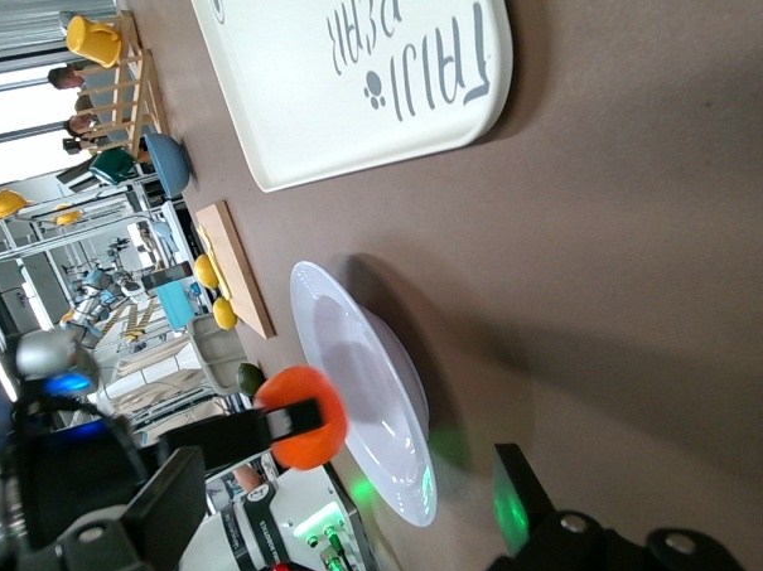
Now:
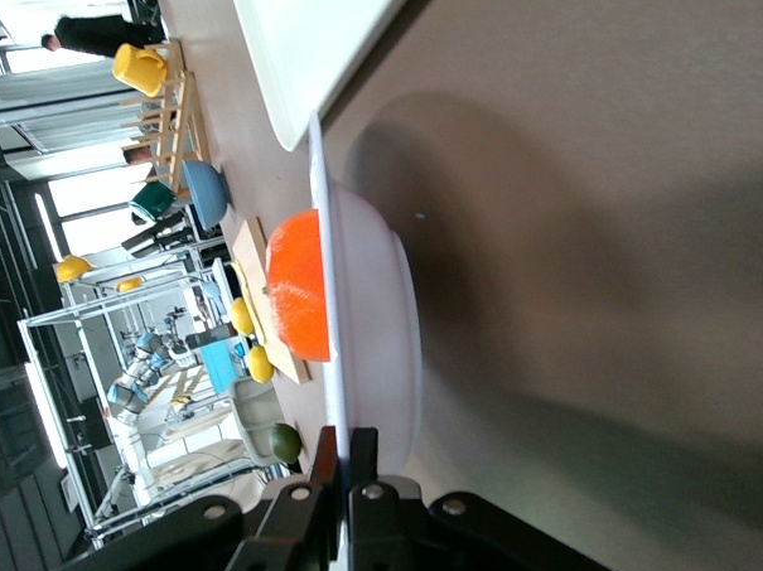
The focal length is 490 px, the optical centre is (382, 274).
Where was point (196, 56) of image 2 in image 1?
[155, 41]
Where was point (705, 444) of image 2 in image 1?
[485, 418]
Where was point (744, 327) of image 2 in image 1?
[492, 377]
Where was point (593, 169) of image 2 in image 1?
[441, 295]
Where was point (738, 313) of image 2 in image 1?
[490, 371]
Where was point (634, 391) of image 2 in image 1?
[462, 392]
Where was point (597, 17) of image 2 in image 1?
[439, 237]
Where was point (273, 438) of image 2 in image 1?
[239, 375]
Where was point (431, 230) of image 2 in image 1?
[368, 282]
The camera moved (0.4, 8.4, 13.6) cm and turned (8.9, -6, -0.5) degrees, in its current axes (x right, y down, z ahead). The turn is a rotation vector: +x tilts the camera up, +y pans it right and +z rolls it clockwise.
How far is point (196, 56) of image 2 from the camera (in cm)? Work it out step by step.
Match in image 1: (155, 41)
Lens distortion: small
Without the rotation = (155, 41) rotated by (-8.9, 6, 0.5) degrees = (227, 134)
Shift in y = 134 − 56 = 78 px
Pixels from centre = 134 − 274 = -140 px
Depth = (focal length × move down − pixels from centre × move ahead) ÷ shift = (490 × 8.4 − (-140) × 13.6) ÷ 78 = (4116 − (-1904)) ÷ 78 = 6020 ÷ 78 = 77.2 cm
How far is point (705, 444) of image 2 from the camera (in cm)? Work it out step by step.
Match in image 1: (485, 418)
Lens distortion: small
Without the rotation = (485, 418) rotated by (-8.9, 6, 0.5) degrees = (547, 512)
Shift in x = 547 − 705 = -158 px
Pixels from centre = 547 − 382 = 165 px
Depth = (focal length × move right − pixels from centre × move ahead) ÷ shift = (490 × 0.4 − 165 × 13.6) ÷ (-158) = (196 − 2244) ÷ (-158) = -2048 ÷ (-158) = 13.0 cm
